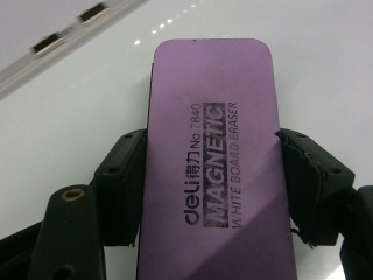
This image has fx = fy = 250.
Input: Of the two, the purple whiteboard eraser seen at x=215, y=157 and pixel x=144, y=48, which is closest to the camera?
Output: Of the purple whiteboard eraser seen at x=215, y=157 and pixel x=144, y=48, the shallower in depth is the purple whiteboard eraser seen at x=215, y=157.
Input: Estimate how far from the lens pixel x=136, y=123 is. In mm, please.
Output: The depth of pixel x=136, y=123 is 133 mm.
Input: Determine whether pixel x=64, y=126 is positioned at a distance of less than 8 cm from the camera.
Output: no
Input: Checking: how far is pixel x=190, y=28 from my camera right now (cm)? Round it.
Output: Relative to the camera, pixel x=190, y=28 sits at a depth of 15 cm.
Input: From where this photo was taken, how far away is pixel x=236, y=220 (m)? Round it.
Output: Measured from the camera, pixel x=236, y=220 is 0.08 m away.
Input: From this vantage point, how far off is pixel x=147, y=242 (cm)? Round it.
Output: Pixel x=147, y=242 appears at a camera distance of 8 cm.
